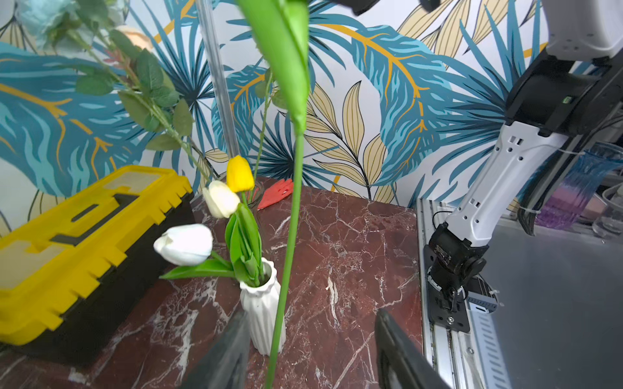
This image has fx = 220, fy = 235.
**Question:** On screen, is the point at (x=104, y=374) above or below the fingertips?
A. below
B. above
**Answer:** A

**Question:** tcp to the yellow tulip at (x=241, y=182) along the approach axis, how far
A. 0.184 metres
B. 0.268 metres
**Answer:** A

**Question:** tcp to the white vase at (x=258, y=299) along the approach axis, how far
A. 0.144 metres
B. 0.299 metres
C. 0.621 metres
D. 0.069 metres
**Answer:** A

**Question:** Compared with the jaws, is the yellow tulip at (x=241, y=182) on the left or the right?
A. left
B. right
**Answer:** A

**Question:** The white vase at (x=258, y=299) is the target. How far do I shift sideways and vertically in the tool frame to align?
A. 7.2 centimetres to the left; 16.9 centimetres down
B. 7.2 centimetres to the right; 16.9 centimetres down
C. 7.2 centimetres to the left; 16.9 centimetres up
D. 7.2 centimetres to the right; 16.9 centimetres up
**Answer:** A

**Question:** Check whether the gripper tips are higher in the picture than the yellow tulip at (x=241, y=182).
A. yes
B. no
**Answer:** B

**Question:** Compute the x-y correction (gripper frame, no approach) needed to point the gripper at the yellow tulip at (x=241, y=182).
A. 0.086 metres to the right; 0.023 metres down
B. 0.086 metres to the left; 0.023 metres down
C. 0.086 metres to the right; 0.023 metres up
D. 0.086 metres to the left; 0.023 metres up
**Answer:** B

